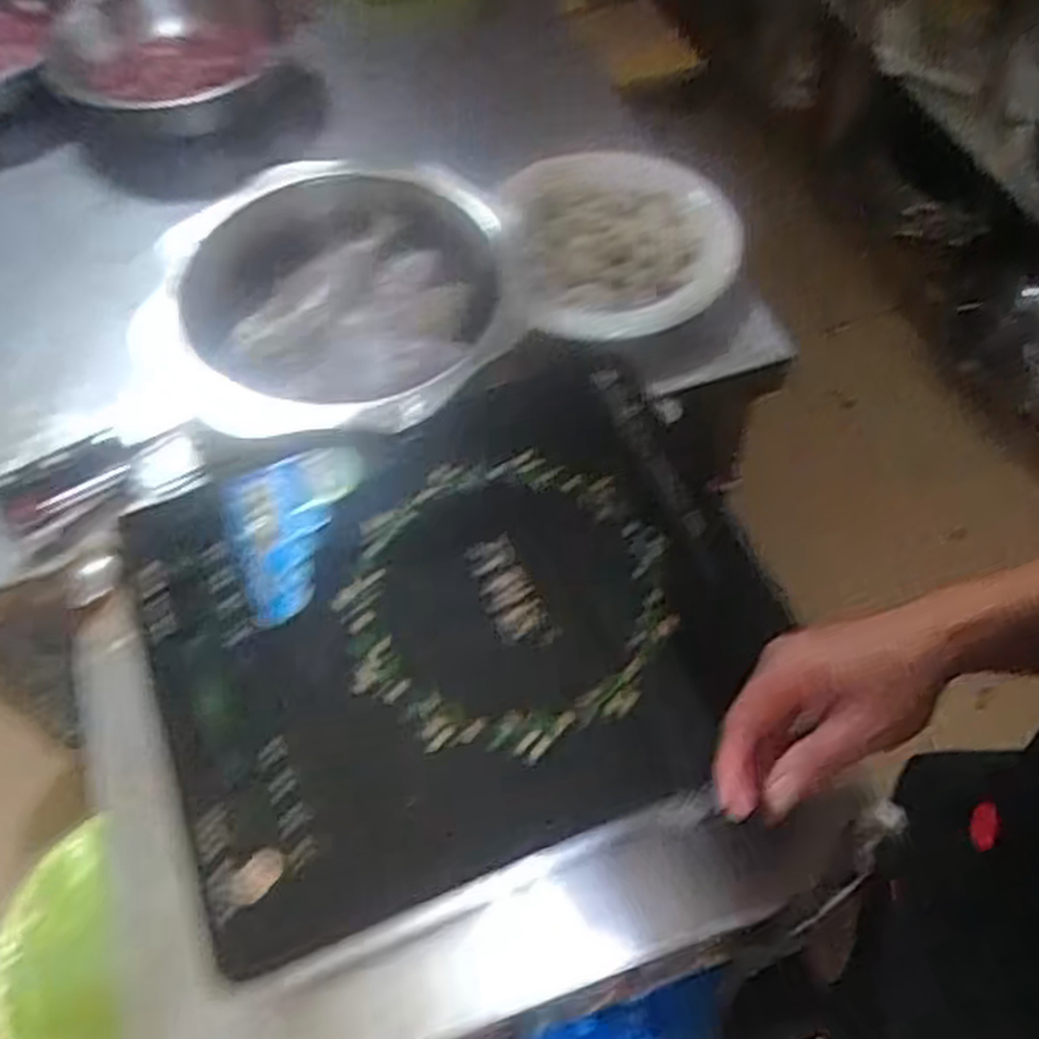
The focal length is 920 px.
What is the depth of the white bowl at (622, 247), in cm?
84.8
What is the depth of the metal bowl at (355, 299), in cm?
79.1
